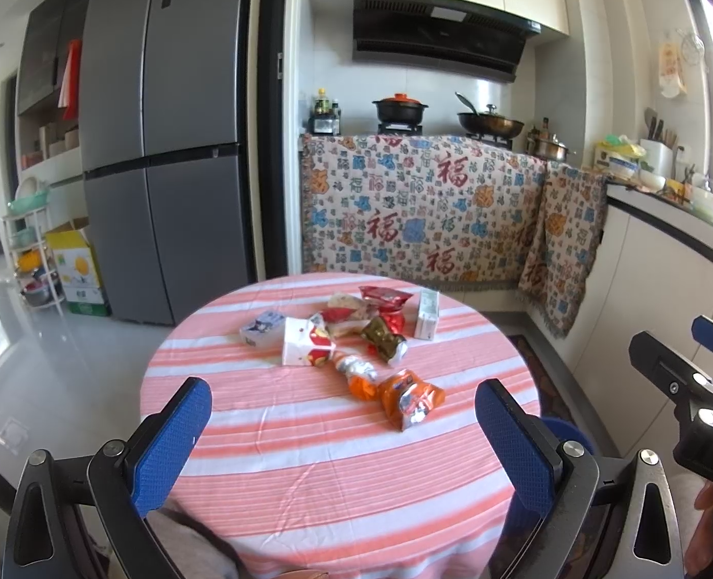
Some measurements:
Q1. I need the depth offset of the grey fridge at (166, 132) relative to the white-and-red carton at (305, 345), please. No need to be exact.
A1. 45 cm.

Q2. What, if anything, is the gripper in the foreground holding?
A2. Nothing

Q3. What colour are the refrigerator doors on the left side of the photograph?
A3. Dark grey

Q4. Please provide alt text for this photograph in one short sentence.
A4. Assorted packages lie on a round table with a striped tablecloth in a kitchen.

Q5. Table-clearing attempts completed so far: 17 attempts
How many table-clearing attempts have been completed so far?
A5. 17 attempts

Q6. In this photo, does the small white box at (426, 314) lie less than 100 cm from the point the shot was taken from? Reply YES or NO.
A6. YES.

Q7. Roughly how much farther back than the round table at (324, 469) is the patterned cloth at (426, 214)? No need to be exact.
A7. 81 cm.

